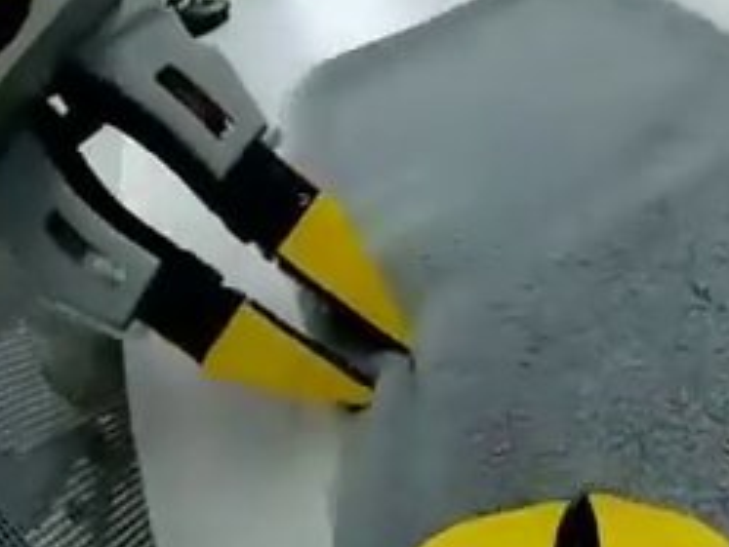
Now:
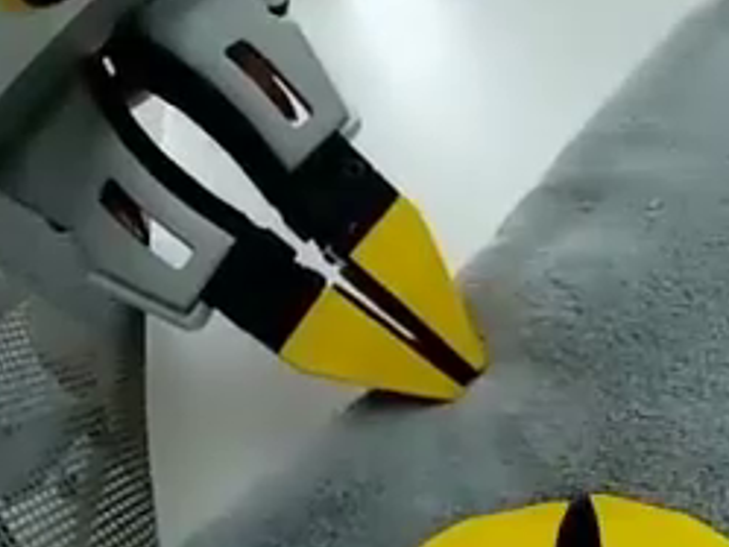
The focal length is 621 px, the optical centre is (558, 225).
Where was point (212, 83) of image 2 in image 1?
[145, 107]
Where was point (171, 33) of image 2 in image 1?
[104, 68]
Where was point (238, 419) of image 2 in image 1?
[214, 416]
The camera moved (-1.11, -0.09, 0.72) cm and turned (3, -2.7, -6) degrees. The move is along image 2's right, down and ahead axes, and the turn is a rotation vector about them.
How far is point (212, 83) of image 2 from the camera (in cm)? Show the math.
Same point in image 1: (145, 107)
Lens distortion: too large to triangulate
Depth ≈ 12.3 cm
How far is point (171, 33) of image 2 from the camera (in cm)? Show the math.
Same point in image 1: (104, 68)
Lens distortion: too large to triangulate
Depth ≈ 11.5 cm
